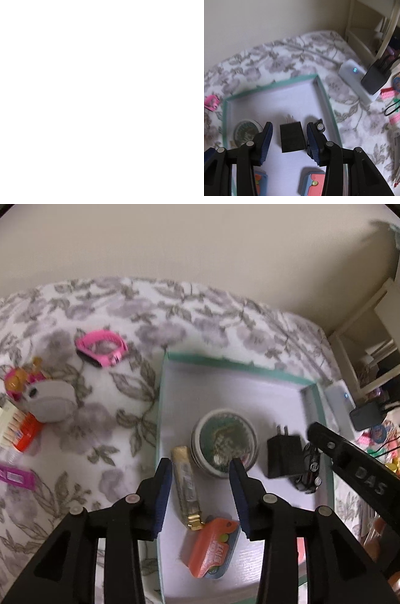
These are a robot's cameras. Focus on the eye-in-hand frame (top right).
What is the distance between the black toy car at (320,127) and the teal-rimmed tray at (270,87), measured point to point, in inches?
5.2
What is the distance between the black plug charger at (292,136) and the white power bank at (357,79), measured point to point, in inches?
7.3
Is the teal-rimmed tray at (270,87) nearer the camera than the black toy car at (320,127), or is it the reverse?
black toy car
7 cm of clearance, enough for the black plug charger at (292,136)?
Yes
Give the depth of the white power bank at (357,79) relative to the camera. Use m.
0.187
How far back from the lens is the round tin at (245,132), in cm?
17.5
